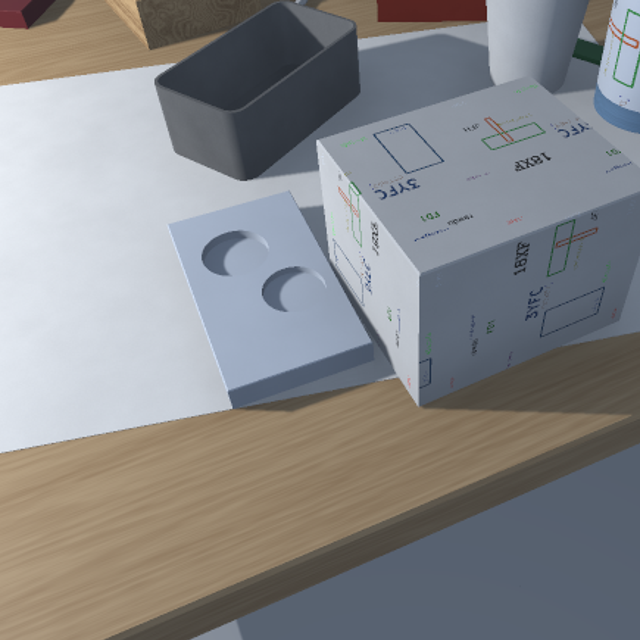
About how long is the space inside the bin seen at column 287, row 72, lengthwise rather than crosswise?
roughly 12.3cm
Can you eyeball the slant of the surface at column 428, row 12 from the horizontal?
roughly 90°
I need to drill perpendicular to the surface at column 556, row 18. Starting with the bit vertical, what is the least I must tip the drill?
roughly 83°
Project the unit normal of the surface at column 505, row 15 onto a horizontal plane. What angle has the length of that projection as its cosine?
roughly 7°
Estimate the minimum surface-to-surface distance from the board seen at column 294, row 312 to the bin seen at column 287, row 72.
roughly 3.7cm
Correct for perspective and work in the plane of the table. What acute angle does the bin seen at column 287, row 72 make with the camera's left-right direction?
roughly 53°
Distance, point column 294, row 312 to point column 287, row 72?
roughly 24.8cm
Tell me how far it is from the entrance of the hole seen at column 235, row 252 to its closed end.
roughly 0.6cm
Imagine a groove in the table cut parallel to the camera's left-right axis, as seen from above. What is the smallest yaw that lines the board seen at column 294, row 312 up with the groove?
roughly 70°
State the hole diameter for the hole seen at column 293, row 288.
roughly 3.3cm
